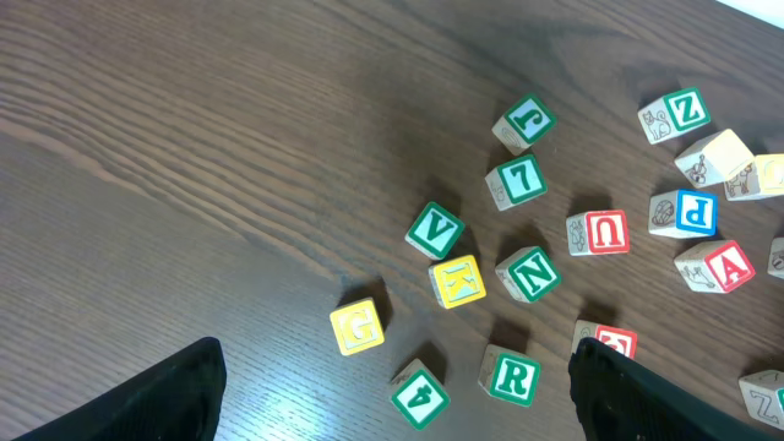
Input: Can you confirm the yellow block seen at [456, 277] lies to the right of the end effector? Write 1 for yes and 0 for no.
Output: 1
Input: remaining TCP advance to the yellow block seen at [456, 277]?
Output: Roughly 157 millimeters ahead of the tips.
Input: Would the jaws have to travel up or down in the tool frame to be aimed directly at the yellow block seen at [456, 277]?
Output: Move down.
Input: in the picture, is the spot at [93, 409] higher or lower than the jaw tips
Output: In the picture, the spot at [93, 409] appears lower than the jaw tips.
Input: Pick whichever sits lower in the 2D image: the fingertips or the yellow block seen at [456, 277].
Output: In the 2D image, the fingertips appear lower than the yellow block seen at [456, 277].
